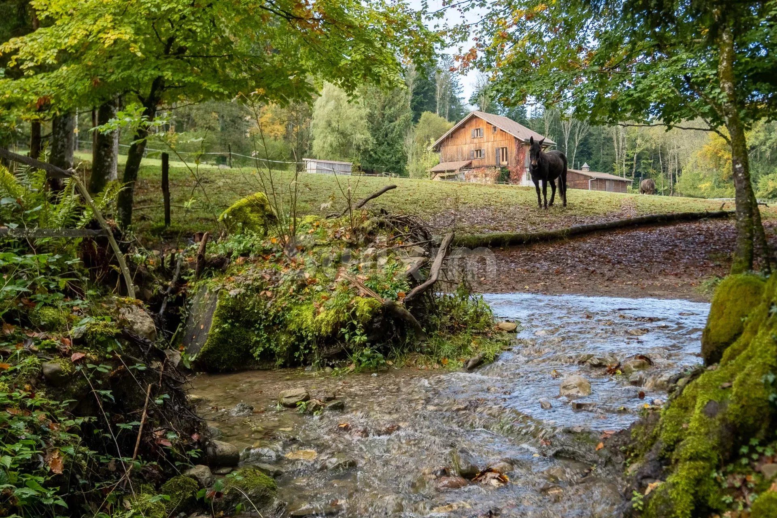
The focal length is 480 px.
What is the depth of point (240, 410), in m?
4.840
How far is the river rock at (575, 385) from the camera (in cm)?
463.7
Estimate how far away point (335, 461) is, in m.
3.582
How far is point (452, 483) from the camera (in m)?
3.244
